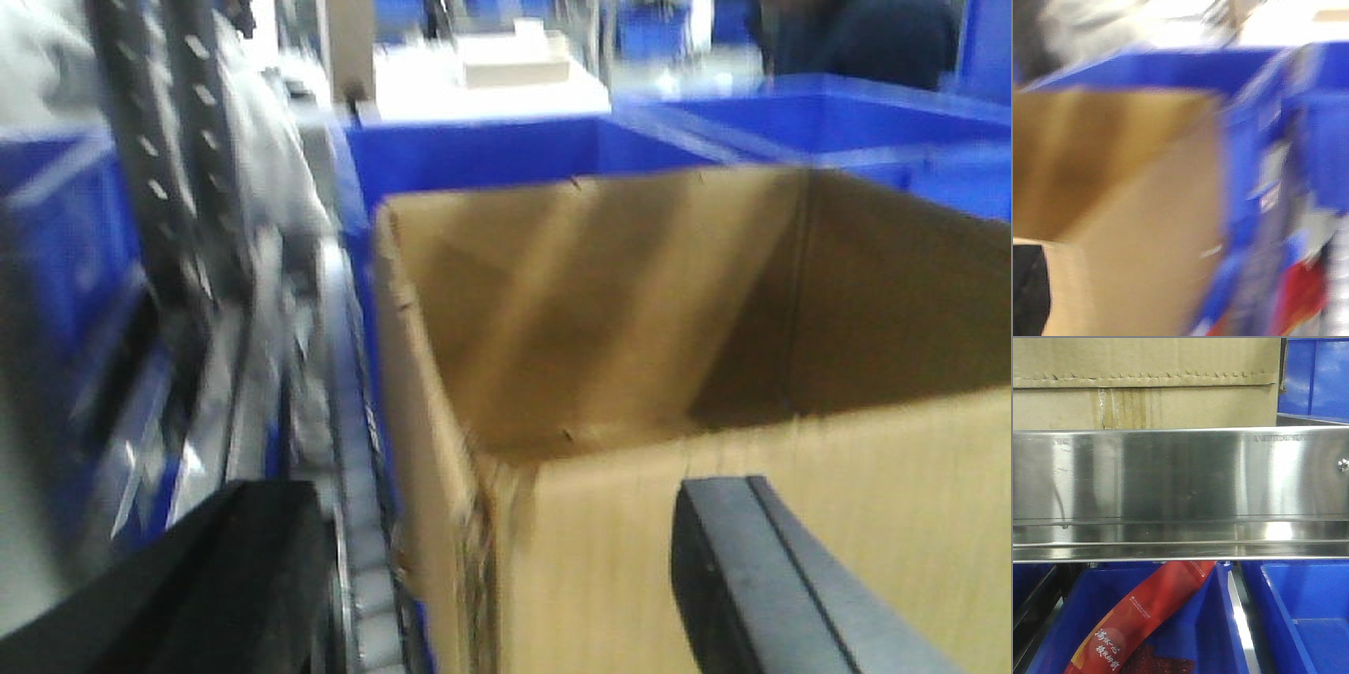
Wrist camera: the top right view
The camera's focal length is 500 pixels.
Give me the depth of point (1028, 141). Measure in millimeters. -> 638
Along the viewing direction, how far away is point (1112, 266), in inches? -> 12.5
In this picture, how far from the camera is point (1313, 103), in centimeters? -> 63.9
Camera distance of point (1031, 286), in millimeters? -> 111
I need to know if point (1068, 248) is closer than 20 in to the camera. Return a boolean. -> true
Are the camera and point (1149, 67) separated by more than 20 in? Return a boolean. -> true
